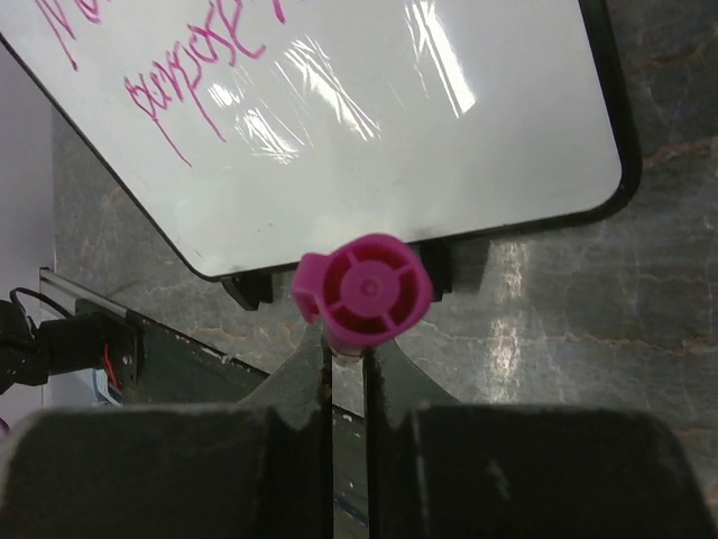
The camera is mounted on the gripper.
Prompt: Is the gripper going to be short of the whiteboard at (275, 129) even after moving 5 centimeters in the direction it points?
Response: yes

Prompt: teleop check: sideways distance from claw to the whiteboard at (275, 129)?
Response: 3.4 centimeters left

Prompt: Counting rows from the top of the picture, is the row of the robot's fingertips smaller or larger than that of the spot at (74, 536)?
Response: smaller

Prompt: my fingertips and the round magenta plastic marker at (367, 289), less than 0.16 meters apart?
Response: yes

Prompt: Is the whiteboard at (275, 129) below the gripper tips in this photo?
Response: no

